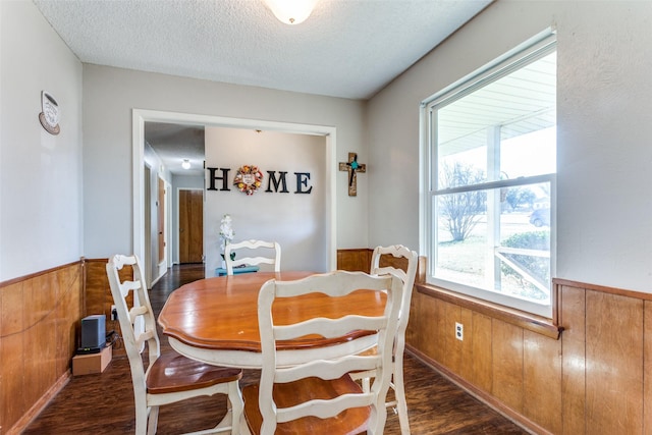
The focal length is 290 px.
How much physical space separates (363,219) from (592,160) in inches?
87.1

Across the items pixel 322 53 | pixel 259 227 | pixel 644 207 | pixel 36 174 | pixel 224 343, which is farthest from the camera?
pixel 259 227

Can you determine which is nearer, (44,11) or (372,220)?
(44,11)

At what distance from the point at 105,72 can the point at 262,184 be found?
6.47 feet

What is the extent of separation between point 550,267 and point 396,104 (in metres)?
1.92

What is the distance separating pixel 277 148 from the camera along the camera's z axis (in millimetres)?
4090

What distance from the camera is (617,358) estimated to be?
50.0 inches

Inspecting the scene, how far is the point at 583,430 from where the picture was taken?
139cm

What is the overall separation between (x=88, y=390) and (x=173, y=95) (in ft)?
8.10

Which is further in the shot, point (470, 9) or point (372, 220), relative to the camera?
point (372, 220)

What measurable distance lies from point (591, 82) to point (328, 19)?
1.53 m

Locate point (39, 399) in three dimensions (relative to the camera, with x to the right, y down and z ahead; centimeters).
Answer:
(-177, 113, 182)

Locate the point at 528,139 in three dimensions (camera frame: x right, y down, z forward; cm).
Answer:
(119, -46, 174)

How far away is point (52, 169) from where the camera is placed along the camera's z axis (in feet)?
6.72

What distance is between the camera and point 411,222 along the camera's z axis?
2631mm

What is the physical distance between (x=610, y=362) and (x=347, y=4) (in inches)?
91.4

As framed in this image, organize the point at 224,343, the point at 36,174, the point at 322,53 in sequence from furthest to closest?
the point at 322,53
the point at 36,174
the point at 224,343

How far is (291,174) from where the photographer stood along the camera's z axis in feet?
13.6

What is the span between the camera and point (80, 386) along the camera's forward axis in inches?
82.3

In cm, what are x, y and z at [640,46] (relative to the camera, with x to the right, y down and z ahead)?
(131, -71, 122)

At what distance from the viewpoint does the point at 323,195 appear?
4281 mm

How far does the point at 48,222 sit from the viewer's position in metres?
1.98

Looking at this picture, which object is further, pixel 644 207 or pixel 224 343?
pixel 644 207
